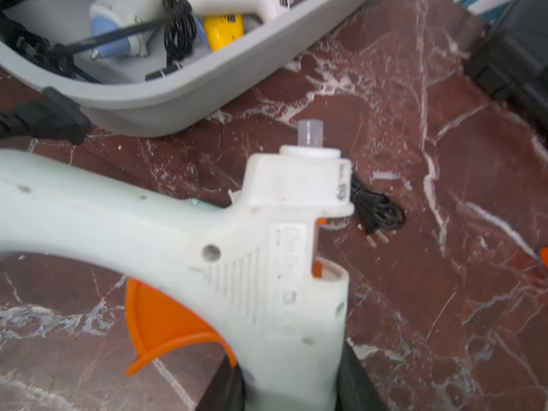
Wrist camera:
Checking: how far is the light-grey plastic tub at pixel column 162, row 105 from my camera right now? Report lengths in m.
0.177

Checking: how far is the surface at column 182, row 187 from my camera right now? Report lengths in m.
0.241

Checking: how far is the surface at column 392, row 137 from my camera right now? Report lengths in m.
0.305

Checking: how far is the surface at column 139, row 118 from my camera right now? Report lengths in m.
0.185

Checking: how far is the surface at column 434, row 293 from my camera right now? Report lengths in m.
0.259

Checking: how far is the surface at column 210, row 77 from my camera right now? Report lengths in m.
0.180

